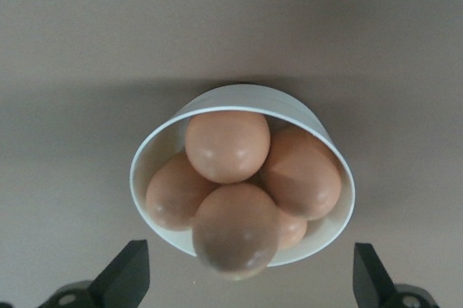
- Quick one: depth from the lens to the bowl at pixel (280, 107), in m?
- ~0.165 meters.
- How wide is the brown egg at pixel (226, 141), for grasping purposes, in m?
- ~0.039 meters.
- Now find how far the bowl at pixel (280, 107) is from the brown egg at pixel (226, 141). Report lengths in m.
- ~0.030 meters.
